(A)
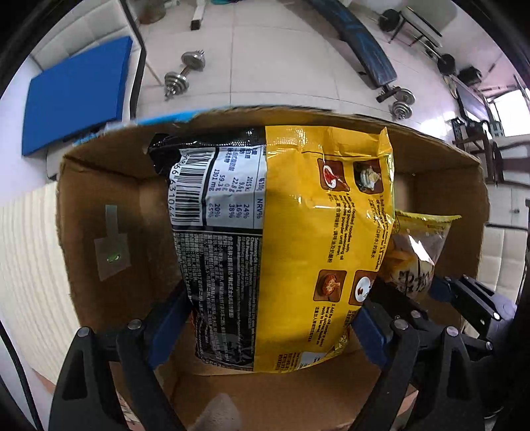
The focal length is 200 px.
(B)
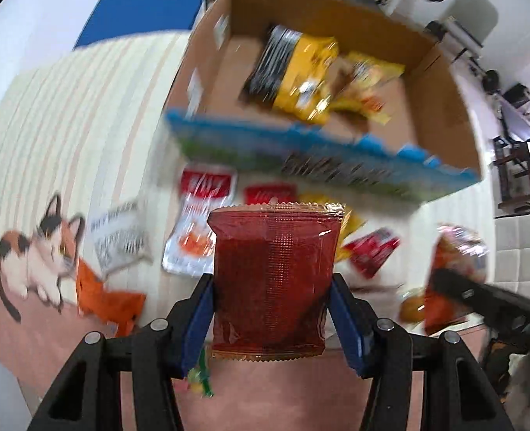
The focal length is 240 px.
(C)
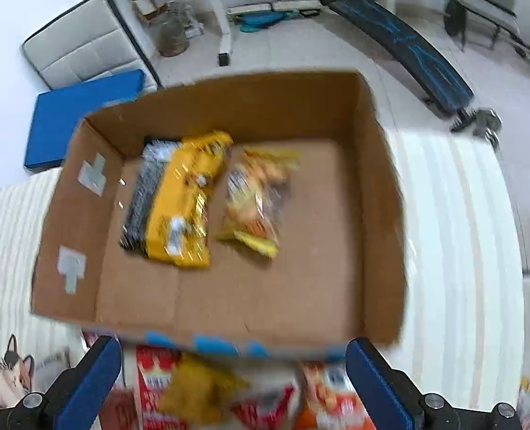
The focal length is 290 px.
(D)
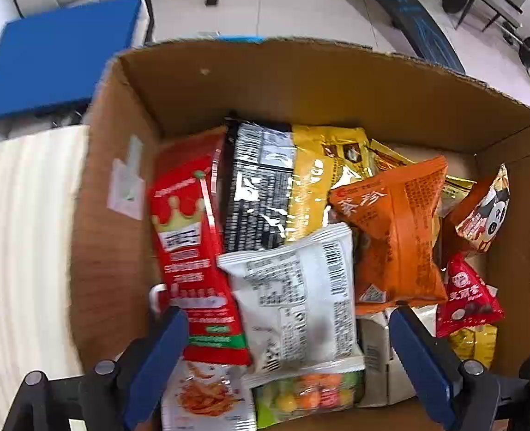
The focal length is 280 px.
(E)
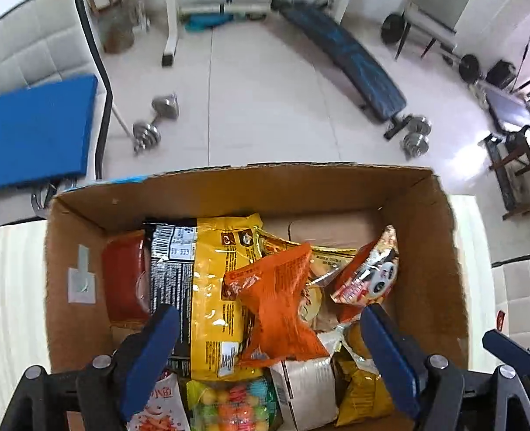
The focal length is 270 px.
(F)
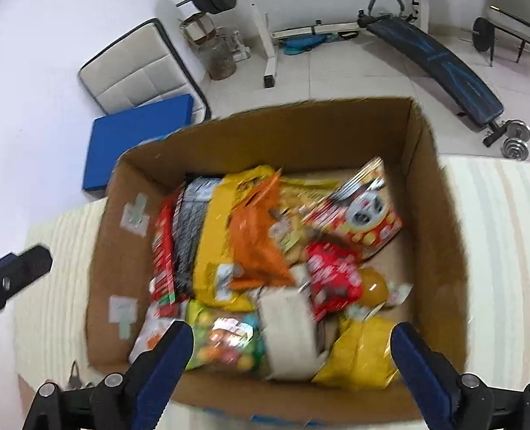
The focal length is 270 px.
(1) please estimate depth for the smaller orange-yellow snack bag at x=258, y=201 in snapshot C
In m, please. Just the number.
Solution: 0.288
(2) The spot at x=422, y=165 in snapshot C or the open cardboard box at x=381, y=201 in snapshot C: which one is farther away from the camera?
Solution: spot at x=422, y=165 in snapshot C
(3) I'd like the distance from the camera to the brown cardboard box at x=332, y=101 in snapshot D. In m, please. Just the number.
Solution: 0.189
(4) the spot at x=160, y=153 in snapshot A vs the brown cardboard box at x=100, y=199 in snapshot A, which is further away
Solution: brown cardboard box at x=100, y=199 in snapshot A
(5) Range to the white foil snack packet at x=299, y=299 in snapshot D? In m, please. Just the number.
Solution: 0.160
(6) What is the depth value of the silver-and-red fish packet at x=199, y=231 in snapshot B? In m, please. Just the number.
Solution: 0.262
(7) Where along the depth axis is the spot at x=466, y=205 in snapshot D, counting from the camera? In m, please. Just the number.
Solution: 0.169
